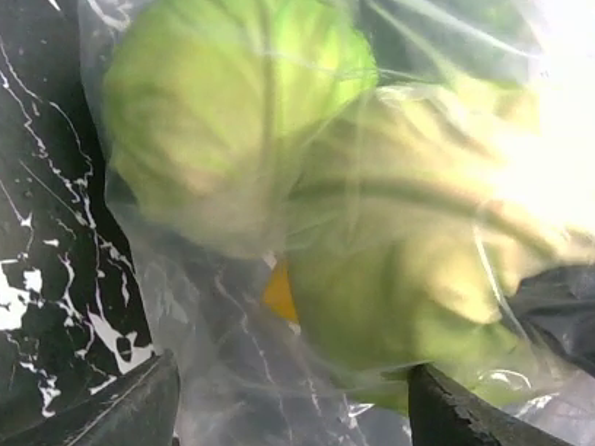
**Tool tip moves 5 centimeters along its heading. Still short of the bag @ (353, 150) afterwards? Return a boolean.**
false

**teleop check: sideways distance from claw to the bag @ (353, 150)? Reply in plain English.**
Approximately 1.5 centimeters to the right.

